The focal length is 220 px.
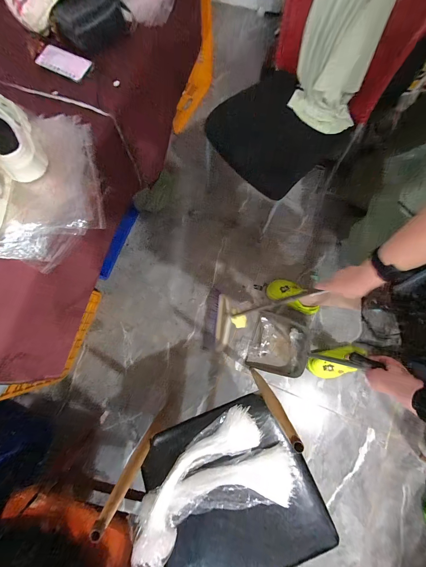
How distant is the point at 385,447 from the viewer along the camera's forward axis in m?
1.030

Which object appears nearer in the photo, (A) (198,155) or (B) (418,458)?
(B) (418,458)

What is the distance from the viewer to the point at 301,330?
1.139m

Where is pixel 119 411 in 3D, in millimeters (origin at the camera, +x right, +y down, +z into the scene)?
(-455, 625, 1098)

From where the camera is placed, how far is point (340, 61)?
76.8cm

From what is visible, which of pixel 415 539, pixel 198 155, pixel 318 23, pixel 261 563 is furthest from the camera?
pixel 198 155

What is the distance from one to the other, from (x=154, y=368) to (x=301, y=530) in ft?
2.593

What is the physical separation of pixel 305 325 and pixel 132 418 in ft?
3.203

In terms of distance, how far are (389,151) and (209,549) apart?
1.592 metres

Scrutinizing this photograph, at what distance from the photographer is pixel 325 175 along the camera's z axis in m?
1.215

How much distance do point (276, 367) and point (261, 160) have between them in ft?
3.453

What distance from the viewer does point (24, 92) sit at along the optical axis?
654mm

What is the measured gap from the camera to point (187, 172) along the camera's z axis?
156.2 cm

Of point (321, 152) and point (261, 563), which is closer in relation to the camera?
point (261, 563)

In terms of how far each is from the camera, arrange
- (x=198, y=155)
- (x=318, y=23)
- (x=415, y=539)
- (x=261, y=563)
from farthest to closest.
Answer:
1. (x=198, y=155)
2. (x=415, y=539)
3. (x=318, y=23)
4. (x=261, y=563)

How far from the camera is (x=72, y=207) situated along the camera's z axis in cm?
55.0

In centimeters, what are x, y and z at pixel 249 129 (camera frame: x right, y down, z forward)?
(16.9, -70.5, 102.7)

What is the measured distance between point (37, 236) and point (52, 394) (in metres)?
0.928

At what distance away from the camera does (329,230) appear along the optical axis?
124.5 centimetres

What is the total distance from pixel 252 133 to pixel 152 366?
4.042 ft

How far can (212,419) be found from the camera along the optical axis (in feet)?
2.301

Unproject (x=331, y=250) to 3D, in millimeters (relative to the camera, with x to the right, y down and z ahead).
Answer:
(637, -175, 1203)

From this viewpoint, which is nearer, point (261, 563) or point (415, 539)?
point (261, 563)
